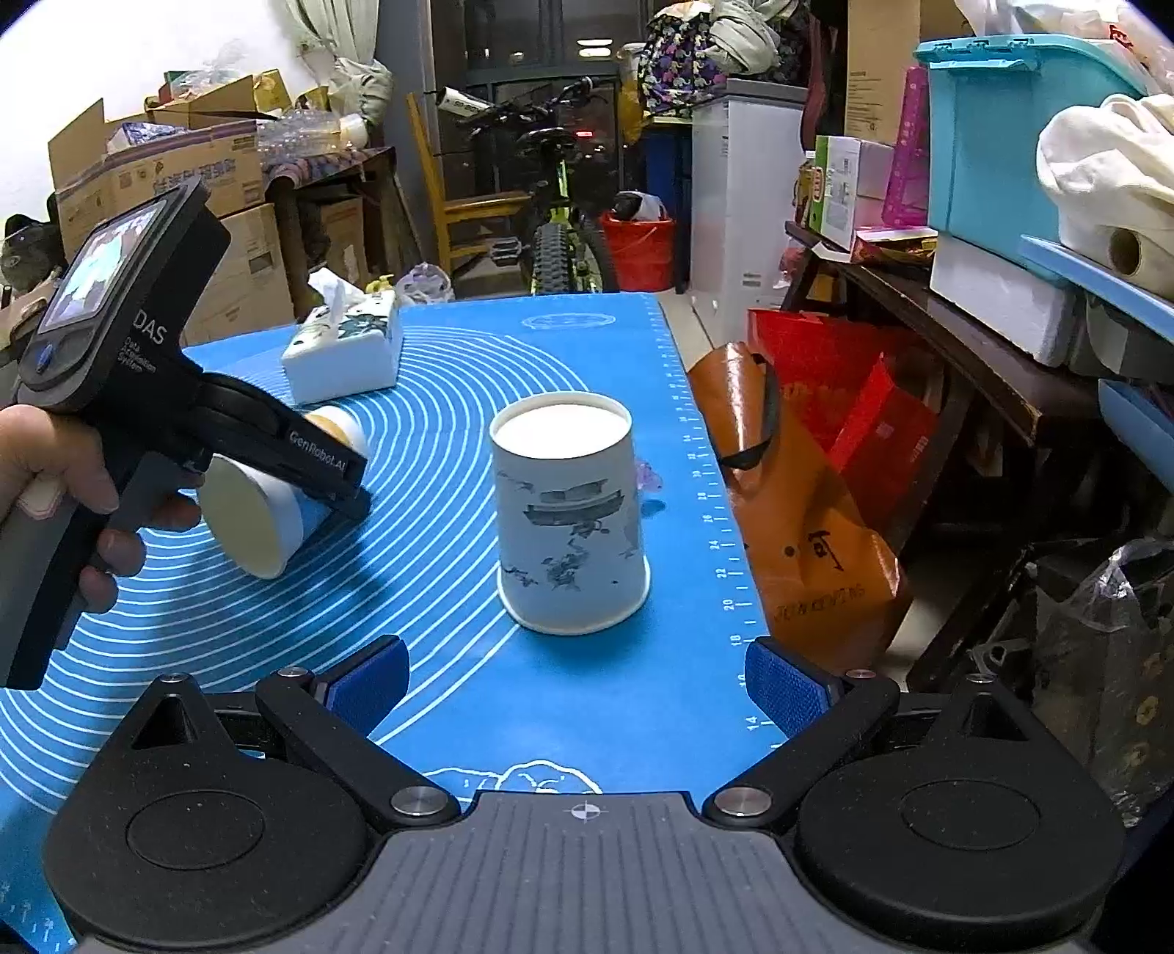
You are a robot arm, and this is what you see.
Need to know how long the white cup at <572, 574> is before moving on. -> 0.096 m
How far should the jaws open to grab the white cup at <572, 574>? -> 0.053 m
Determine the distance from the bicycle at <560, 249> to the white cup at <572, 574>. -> 0.729 m
